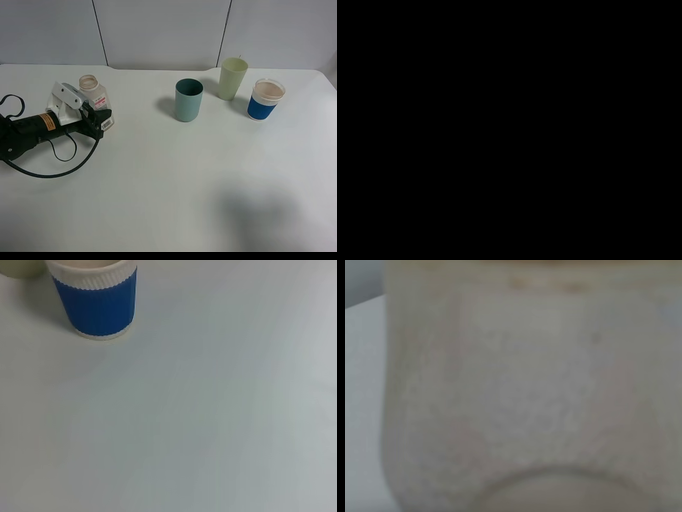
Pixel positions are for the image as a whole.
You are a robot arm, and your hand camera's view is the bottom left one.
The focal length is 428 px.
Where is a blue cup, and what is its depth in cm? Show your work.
Position in the image: (92, 269)
Edges: (47, 267), (136, 267)
Size in the image = 136 - 47 = 89 px
True size ~ 6.8 cm
Distance from the camera = focal length * true size / size in the image = 428 * 6.8 / 89 = 32.7 cm
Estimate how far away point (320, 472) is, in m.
0.345
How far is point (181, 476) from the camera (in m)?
0.335
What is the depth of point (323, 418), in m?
0.373
